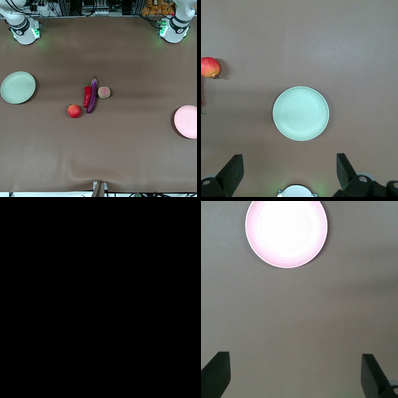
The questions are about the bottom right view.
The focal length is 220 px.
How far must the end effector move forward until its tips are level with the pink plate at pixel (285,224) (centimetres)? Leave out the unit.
40.2
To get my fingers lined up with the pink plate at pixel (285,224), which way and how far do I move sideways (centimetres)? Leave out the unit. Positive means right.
-4.9
